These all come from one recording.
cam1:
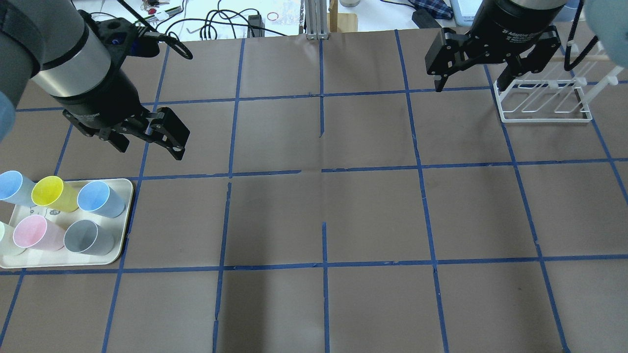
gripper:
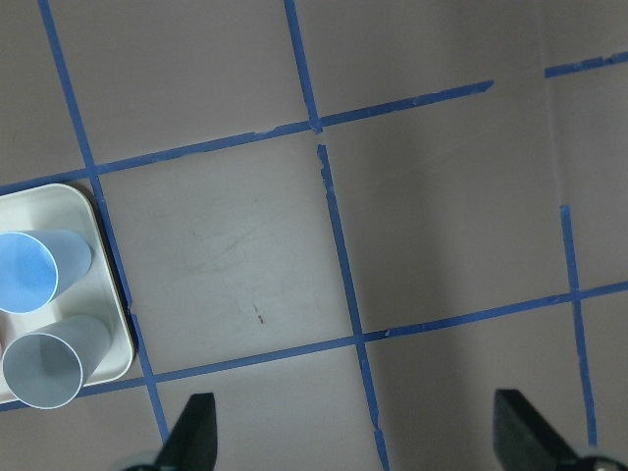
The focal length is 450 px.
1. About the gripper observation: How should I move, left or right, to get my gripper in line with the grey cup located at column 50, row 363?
Left
